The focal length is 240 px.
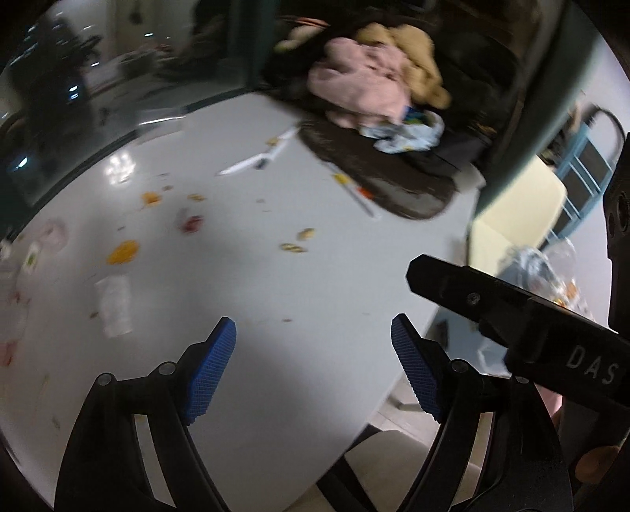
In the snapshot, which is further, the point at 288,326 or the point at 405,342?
the point at 288,326

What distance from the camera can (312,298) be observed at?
1.150 ft

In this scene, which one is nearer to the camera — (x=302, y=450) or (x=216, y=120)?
(x=302, y=450)

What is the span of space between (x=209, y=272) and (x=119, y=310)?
6.36 inches

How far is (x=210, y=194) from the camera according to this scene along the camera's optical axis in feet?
1.358

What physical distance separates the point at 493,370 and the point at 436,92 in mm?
647

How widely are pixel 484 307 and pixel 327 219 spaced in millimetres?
370

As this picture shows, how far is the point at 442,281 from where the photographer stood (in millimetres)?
96

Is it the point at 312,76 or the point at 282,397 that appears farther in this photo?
the point at 312,76

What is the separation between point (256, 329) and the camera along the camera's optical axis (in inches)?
12.27

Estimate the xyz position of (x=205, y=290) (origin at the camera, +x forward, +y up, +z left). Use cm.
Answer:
(32.4, -4.9, 15.5)

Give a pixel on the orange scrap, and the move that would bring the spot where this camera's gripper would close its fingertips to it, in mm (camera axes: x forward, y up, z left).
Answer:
(123,252), offset (187, 41, 320)

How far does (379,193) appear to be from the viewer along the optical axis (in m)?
0.466

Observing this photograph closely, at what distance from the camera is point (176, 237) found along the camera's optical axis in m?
0.355

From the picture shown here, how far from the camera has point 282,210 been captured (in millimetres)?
426

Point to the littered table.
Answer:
(244, 275)

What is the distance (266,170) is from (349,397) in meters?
0.437

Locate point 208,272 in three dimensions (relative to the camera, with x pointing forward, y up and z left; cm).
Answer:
(33.8, -2.5, 15.5)

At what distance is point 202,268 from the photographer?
34.0 cm
